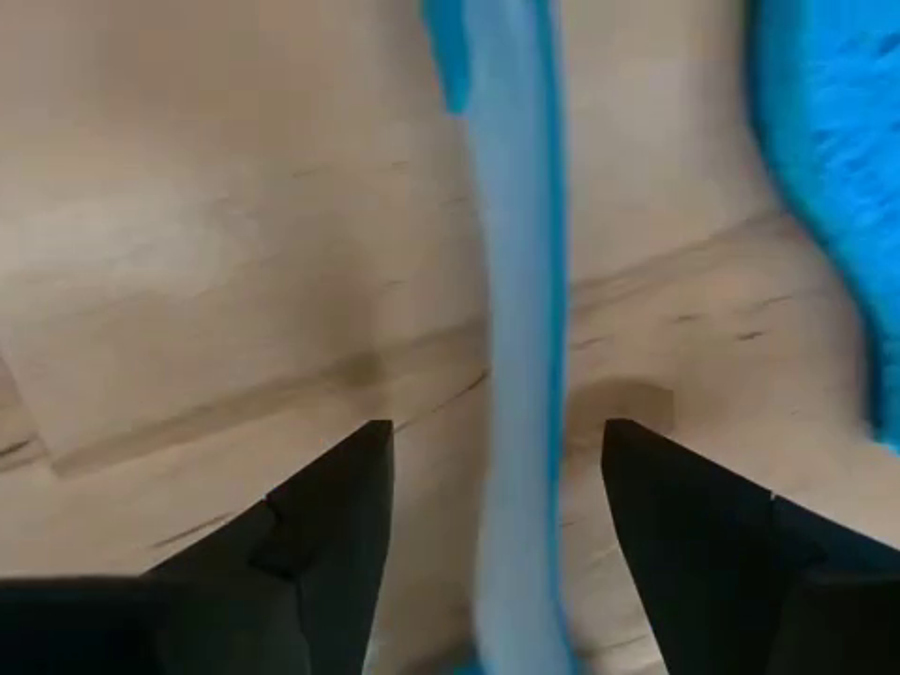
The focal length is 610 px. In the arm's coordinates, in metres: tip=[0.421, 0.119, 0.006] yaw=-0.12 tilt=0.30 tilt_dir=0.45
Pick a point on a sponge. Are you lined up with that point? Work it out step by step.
Sponge: pixel (895, 83)
Going straight down, the gripper lands at: (491, 424)
Offset right in the picture: about 0.066 m
Offset up in the picture: about 0.062 m
Picture right, in the arm's axes = (cos(yaw), sin(yaw)) = (cos(-0.12), sin(-0.12)) = (0.993, -0.120)
Picture up, in the arm's axes = (-sin(yaw), cos(yaw)) = (0.120, 0.993)
Move = offset right * picture right + offset up * picture up = 0.066 * (0.993, -0.120) + 0.062 * (0.120, 0.993) = (0.073, 0.054) m
New position = tip + move = (0.421, 0.119) + (0.073, 0.054) = (0.494, 0.173) m
Distance to move = sqrt(0.073^2 + 0.054^2) = 0.091 m
Lined up (within 0.02 m)? 0.091 >= 0.02, so no
